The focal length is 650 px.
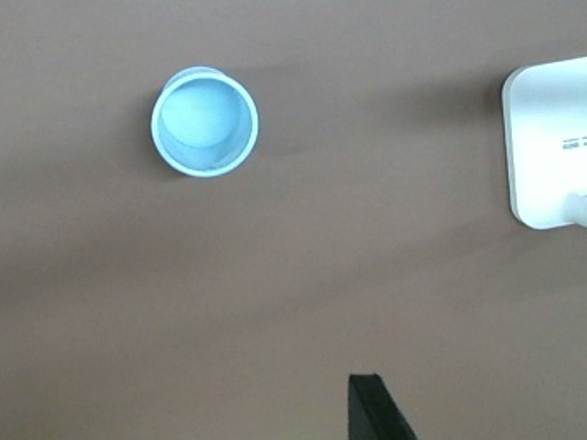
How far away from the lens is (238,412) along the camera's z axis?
0.73 meters

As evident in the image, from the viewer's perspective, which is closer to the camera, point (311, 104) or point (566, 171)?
point (311, 104)

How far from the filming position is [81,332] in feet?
2.21

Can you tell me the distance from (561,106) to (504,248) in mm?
158

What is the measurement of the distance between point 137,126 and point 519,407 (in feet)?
1.72

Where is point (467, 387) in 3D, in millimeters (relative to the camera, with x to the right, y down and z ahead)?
(187, 181, 768)

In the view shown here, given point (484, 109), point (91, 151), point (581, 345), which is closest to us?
point (91, 151)

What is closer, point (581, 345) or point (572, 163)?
point (572, 163)

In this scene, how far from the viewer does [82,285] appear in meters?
0.66

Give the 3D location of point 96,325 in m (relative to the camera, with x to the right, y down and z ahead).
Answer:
(-0.208, 0.111, 0.675)

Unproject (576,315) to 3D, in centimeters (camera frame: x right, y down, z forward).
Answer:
(30.2, 10.0, 76.3)

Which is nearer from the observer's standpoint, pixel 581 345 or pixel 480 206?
pixel 480 206

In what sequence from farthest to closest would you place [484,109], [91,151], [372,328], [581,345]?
[581,345] > [372,328] > [484,109] > [91,151]

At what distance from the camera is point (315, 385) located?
736 millimetres

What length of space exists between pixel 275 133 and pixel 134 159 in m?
0.14

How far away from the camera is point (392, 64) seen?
2.125ft

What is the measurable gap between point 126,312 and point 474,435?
41.6 cm

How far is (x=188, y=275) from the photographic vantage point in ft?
2.22

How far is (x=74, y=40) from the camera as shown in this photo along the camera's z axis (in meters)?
0.59

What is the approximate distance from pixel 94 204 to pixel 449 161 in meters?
0.36

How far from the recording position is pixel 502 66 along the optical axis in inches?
26.26

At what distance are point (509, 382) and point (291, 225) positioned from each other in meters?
0.31

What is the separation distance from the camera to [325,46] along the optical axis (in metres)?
0.63
